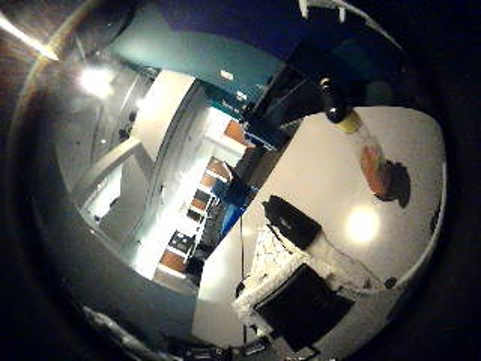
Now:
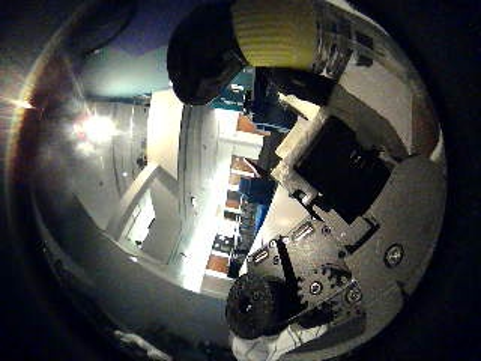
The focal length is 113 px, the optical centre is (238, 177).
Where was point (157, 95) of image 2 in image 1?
[164, 73]
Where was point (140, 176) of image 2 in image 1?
[118, 148]
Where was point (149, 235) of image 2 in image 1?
[110, 213]
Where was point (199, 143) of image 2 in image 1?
[186, 133]
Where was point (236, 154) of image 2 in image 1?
[216, 156]
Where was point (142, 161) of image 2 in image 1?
[124, 133]
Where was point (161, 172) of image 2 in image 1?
[140, 150]
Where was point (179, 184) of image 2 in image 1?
[155, 168]
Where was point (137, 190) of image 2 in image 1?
[111, 161]
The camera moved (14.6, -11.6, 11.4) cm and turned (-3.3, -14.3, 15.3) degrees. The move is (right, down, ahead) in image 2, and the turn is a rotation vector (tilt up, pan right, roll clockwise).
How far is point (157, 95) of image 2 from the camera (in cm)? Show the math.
In image 1: (164, 73)
Lens distortion: too large to triangulate
Estimated depth: about 285.5 cm
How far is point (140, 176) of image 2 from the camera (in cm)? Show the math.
In image 1: (118, 148)
Lens distortion: too large to triangulate
Estimated depth: about 302.0 cm
